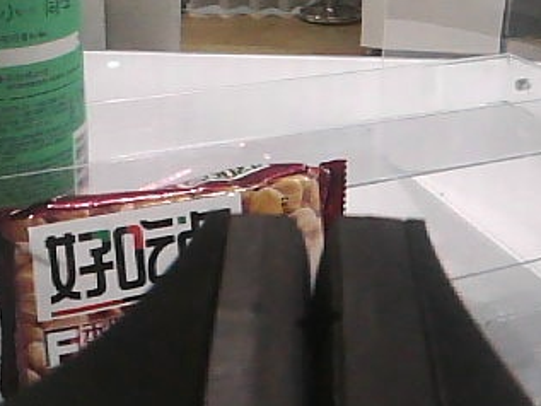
Depth to pixel [58, 94], please. (Unit: centimetres) Tell me briefly.
Answer: Approximately 35cm.
Does the camera see pixel [482, 186] from a shorter distance than pixel [5, 193]? Reply YES or NO.
Answer: NO
what is distance between pixel [352, 335] and pixel [104, 193]
(Unit: centimetres) Answer in a sentence.
Answer: They're about 27cm apart.
